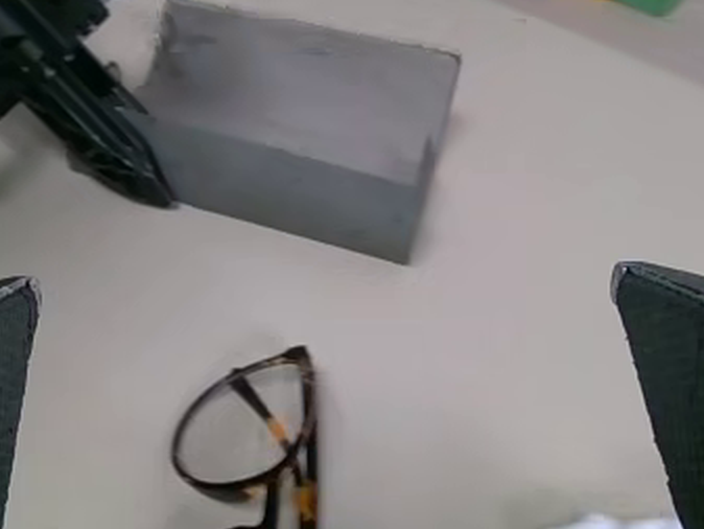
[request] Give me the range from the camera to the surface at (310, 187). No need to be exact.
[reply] Approximately 13in.
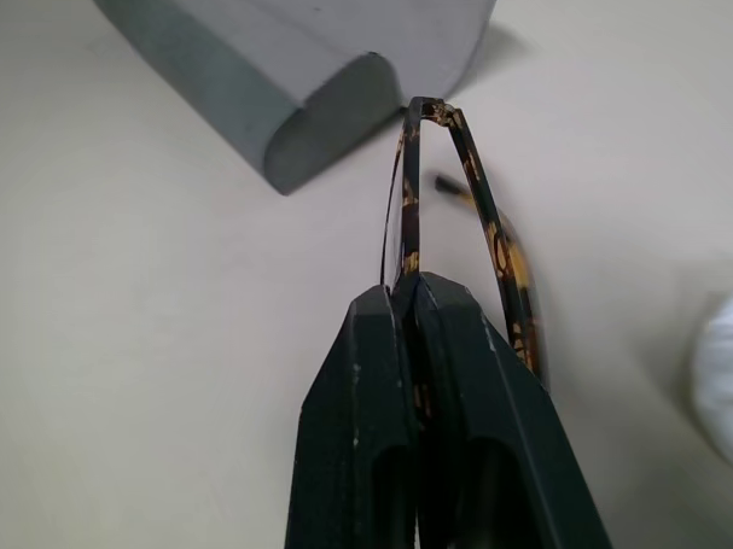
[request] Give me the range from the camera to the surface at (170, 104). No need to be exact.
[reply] Approximately 8in.
